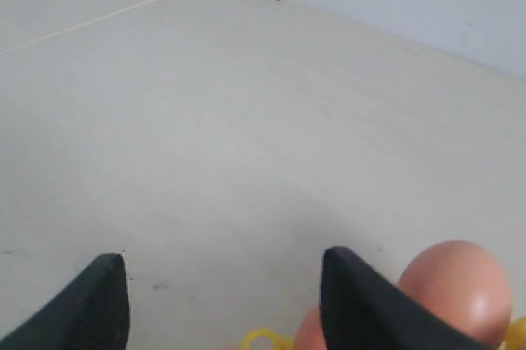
distance left right from fingers to the brown egg near [456, 278] (centimeters)?
Right by 9.2 centimetres.
From the tips of the fingers, how far forward along the approach axis is the brown egg near [456, 278] (centimeters)?
5.7 centimetres.
